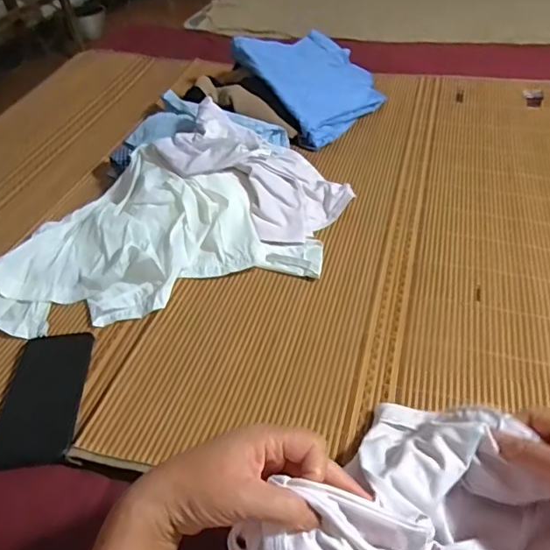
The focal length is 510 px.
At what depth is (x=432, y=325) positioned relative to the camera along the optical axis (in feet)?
1.994

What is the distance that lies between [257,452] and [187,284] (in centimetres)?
33.5

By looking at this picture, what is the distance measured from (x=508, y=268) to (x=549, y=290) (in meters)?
0.056

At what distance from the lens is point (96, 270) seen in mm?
692

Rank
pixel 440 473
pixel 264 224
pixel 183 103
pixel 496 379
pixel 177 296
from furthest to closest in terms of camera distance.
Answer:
pixel 183 103 > pixel 264 224 > pixel 177 296 > pixel 496 379 > pixel 440 473

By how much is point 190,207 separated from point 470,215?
0.411 m

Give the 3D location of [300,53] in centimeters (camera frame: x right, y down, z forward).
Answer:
(5.2, -44.5, 102.7)

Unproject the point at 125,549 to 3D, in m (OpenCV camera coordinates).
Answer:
(-0.094, 0.173, 0.326)

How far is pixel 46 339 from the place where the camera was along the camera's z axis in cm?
60.7

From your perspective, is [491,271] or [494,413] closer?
[494,413]

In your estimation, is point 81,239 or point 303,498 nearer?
point 303,498

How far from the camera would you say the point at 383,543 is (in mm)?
375

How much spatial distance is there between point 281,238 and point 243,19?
40.30 inches

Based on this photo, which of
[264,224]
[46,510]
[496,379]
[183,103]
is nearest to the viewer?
[46,510]

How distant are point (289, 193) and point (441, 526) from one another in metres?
0.473

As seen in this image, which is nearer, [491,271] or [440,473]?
[440,473]

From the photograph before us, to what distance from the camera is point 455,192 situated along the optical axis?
809mm

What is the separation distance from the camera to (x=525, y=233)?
726 millimetres

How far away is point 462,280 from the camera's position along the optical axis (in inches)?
25.80

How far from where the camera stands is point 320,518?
34.6cm

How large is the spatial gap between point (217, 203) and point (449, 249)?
326 mm

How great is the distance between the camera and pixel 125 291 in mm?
661

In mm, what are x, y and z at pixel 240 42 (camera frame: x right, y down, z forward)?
(-68, -460, 1009)
